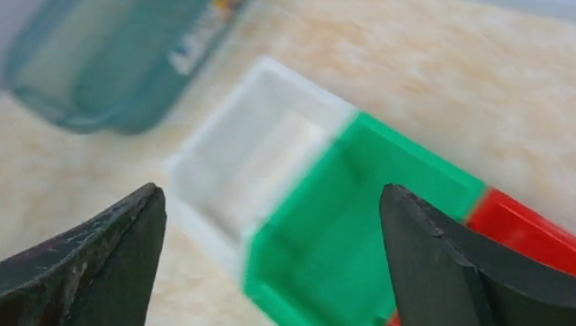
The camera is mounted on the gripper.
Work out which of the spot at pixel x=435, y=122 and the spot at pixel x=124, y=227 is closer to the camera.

spot at pixel x=124, y=227

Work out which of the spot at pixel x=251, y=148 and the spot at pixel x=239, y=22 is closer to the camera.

spot at pixel x=251, y=148

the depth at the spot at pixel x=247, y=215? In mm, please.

500

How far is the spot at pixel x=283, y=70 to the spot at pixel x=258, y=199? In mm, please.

131

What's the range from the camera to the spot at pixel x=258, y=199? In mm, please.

503

